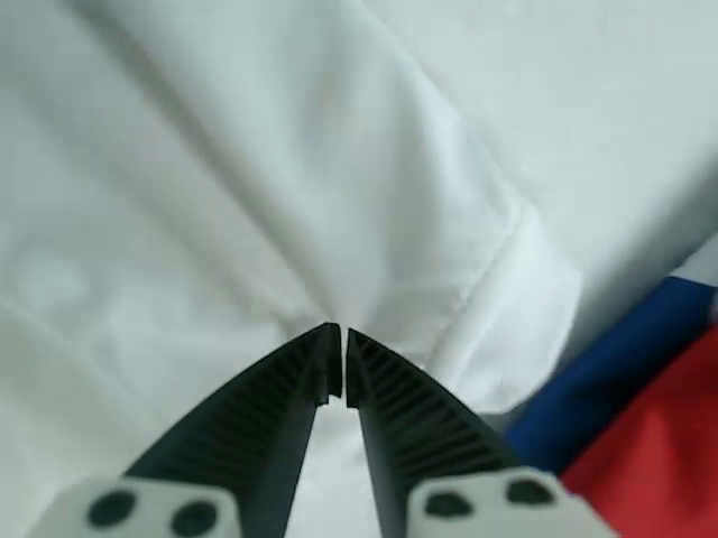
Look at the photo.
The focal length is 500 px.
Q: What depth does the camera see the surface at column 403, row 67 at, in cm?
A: 12.2
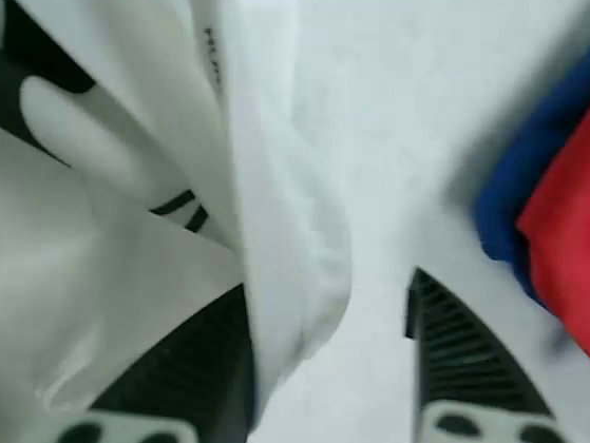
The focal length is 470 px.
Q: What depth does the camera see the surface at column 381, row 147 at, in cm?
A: 17.5
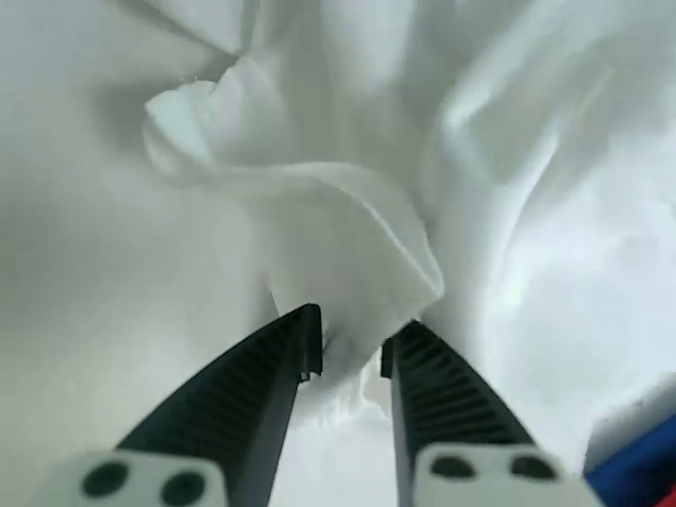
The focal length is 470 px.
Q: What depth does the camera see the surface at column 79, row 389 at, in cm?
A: 17.3
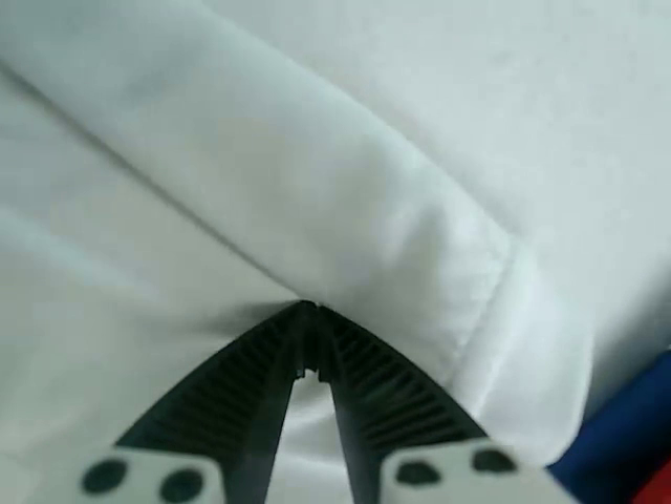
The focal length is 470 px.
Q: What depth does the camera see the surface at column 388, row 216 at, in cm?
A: 11.5
